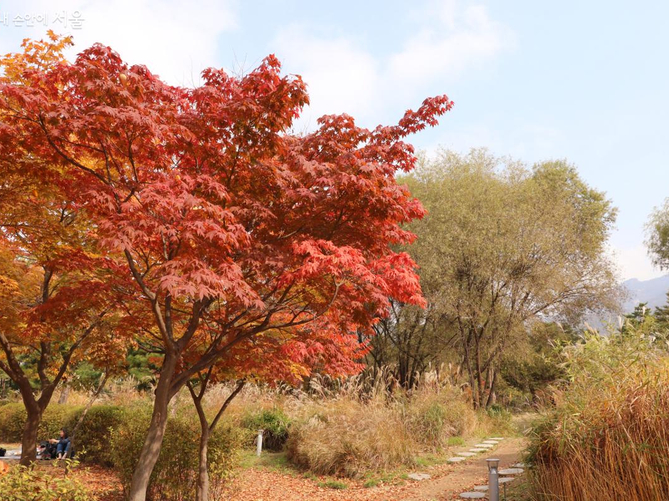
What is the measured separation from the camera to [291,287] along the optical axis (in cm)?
586

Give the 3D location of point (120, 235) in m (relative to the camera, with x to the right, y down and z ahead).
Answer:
(-1.84, -0.13, 4.21)

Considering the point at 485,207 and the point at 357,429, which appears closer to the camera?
the point at 357,429

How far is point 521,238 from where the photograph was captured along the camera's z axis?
1420cm

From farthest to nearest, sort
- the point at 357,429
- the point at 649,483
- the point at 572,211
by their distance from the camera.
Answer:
the point at 572,211 > the point at 357,429 > the point at 649,483

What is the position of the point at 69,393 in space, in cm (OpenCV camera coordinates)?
(-873, 473, 1617)

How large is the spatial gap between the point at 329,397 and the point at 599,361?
6474 mm

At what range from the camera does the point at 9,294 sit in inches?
297

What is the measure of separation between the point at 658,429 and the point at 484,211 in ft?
35.5

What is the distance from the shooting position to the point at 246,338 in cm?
619

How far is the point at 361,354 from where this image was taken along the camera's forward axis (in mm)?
8160

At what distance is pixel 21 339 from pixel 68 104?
4.69 metres

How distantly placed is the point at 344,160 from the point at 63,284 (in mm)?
5994

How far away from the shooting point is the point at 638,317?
28972mm

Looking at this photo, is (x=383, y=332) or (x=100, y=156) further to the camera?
(x=383, y=332)

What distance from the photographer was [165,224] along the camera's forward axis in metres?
4.67

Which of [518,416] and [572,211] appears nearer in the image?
[518,416]

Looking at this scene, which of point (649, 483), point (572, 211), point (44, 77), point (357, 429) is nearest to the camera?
point (649, 483)

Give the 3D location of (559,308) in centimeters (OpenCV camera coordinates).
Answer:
(749, 193, 1617)

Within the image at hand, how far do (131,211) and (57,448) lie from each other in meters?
7.95

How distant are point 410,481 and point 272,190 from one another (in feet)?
17.9

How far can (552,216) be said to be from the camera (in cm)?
1462

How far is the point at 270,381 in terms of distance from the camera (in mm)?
7379
